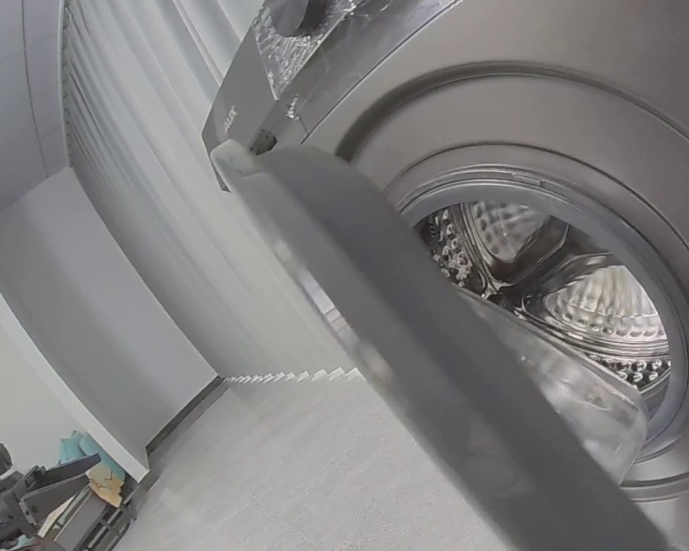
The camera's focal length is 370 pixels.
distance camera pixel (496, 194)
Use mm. 248
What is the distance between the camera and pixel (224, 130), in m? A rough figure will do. 0.45
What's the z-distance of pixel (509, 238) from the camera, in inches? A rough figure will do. 24
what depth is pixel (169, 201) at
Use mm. 2155
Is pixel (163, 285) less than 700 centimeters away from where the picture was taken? Yes
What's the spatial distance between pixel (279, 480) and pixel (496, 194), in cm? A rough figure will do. 148
